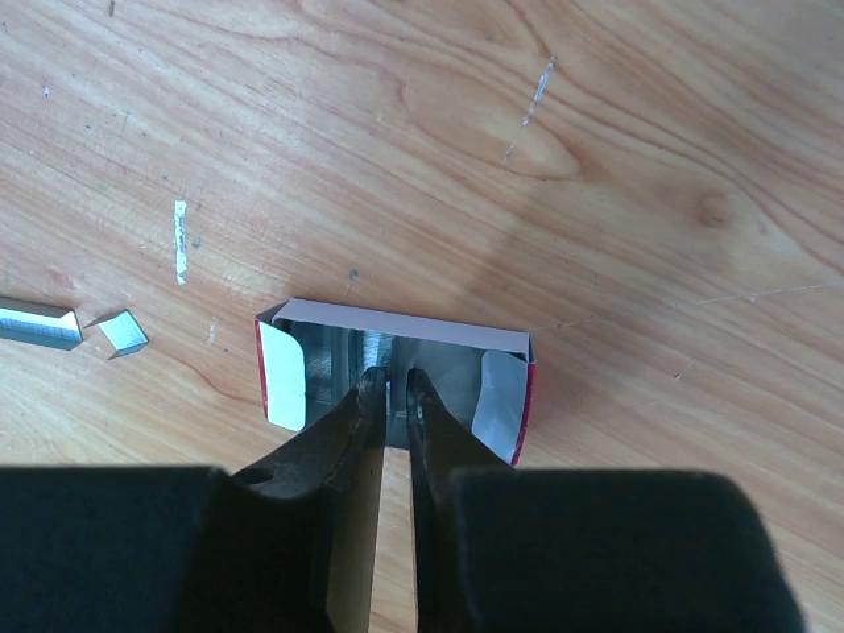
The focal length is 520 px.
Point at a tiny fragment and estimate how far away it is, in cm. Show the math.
Location: (121, 329)
Endpoints: (108, 317), (131, 352)
Size in pixels = sqrt((131 - 108)^2 + (352 - 317)^2) = 42 px
Physical size: about 1.3 cm
Distance = focal length * physical size / size in pixels = 520 * 1.3 / 42 = 16.1 cm
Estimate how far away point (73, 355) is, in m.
0.175
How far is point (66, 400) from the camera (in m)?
0.187
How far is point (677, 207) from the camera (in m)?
0.116
